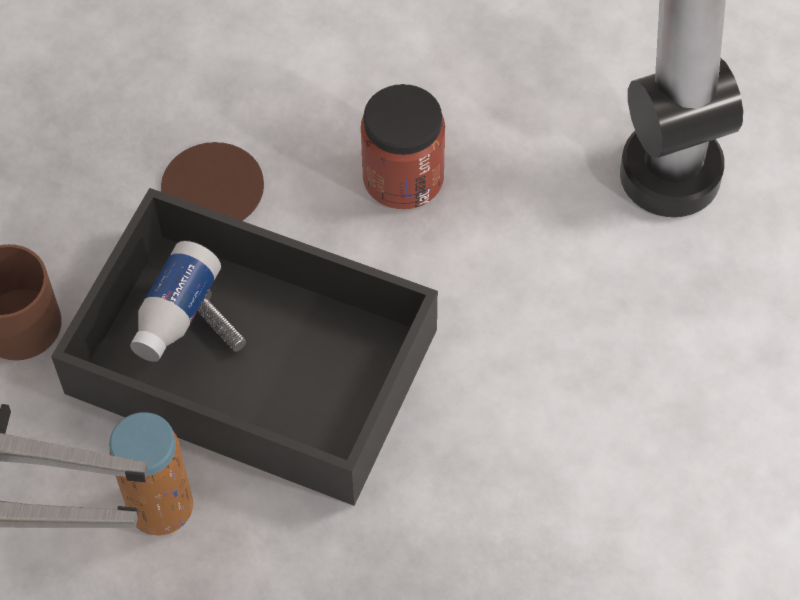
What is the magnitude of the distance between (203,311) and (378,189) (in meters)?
0.21

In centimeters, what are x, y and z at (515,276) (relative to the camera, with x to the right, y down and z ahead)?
(11.3, -2.3, 182.2)

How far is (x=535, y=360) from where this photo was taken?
177.5 cm

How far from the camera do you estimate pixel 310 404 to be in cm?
175.0

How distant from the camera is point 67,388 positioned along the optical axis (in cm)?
174.5

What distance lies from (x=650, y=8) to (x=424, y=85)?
0.26m

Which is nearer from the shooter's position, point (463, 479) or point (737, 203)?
point (463, 479)

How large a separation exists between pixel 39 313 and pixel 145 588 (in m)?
0.28

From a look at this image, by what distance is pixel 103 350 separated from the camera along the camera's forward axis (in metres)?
1.78

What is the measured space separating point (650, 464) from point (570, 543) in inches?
4.34

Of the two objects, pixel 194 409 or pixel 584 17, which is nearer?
pixel 194 409

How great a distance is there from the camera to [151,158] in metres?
1.90

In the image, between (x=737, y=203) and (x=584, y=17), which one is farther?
(x=584, y=17)

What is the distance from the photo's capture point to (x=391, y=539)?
168.4cm

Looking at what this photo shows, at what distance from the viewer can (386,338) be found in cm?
178.5

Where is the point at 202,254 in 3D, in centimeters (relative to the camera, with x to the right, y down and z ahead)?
(-18.6, -4.3, 174.5)

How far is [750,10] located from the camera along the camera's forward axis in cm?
198.6
